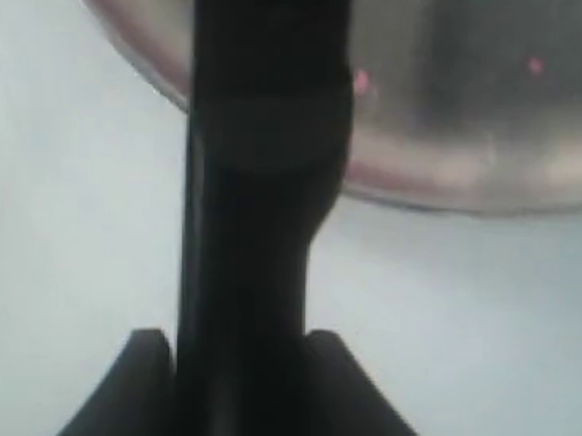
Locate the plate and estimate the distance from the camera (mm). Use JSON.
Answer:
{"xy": [514, 87], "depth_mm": 202}

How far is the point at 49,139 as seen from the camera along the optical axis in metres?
0.243

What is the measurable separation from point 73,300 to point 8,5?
0.317 ft

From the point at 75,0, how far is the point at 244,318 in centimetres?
15.6

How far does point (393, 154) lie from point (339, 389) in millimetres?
121

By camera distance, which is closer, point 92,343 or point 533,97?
point 533,97

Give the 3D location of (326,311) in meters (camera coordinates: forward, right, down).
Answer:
(0.233, 0.011, 0.028)

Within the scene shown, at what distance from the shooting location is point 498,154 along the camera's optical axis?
8.06 inches

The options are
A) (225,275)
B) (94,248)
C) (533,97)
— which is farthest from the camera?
(94,248)

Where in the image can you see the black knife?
(269,70)

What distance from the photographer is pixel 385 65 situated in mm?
209

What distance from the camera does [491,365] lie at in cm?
22.5

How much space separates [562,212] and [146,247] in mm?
121

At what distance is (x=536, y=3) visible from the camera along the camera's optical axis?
19.7cm

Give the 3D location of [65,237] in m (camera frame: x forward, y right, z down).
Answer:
(0.251, -0.074, 0.006)

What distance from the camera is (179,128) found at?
23.1 centimetres

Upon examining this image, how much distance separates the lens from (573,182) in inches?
7.84

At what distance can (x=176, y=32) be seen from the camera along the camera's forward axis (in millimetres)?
215

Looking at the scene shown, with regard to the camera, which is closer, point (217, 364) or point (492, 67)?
point (217, 364)
